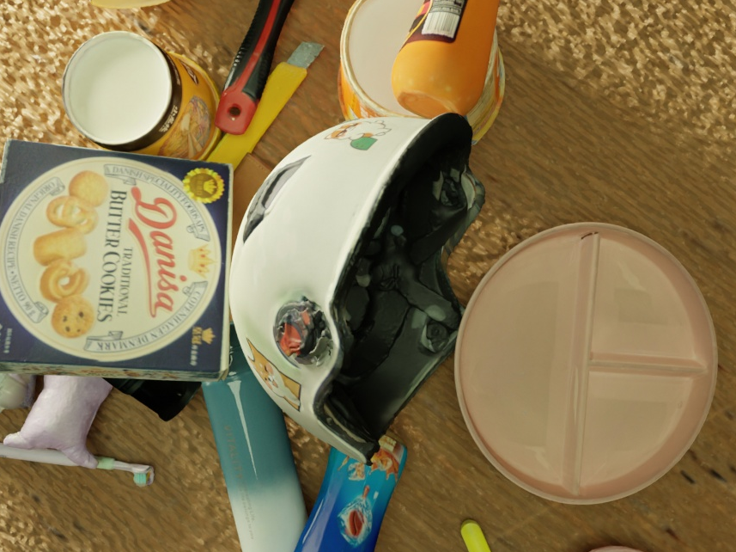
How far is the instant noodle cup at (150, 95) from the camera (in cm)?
68.1
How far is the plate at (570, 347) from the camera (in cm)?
65.1
